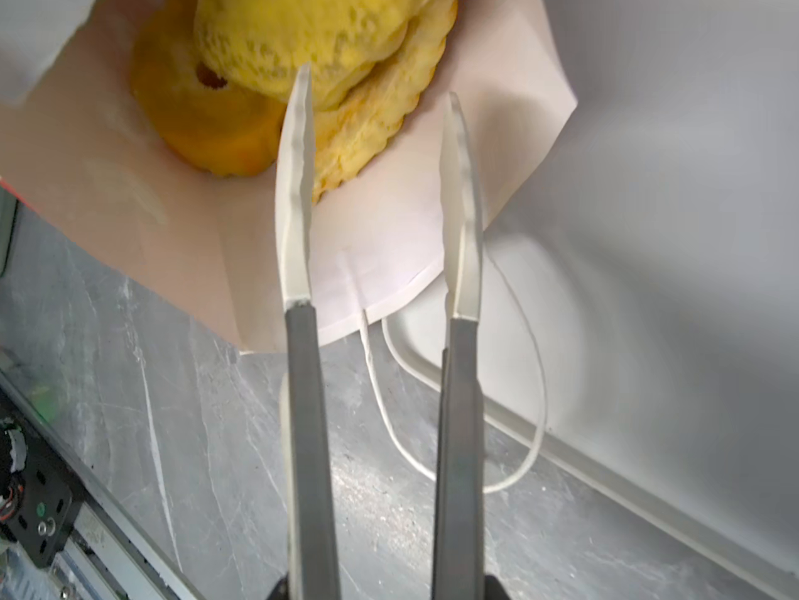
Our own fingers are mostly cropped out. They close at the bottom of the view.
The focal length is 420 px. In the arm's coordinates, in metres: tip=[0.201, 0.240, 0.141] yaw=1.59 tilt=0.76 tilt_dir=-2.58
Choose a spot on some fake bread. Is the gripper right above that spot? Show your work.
Fake bread: pixel (296, 44)
Going straight down, the gripper lands at: (381, 597)
Error right in the image ≈ -0.055 m
Error up in the image ≈ 0.182 m
Image right, in the arm's axes = (cos(yaw), sin(yaw)) = (cos(1.59), sin(1.59)) = (-0.019, 1.000)
Image up, in the arm's axes = (-sin(yaw), cos(yaw)) = (-1.000, -0.019)
Move = error right × image right + error up × image up = -0.055 × (-0.019, 1.000) + 0.182 × (-1.000, -0.019) = (-0.181, -0.058) m
New position = tip + move = (0.201, 0.240) + (-0.181, -0.058) = (0.020, 0.182) m
Distance to move = √((-0.181)² + (-0.058)²) = 0.190 m
Lined up (within 0.02 m)? 0.190 ≥ 0.02, so no
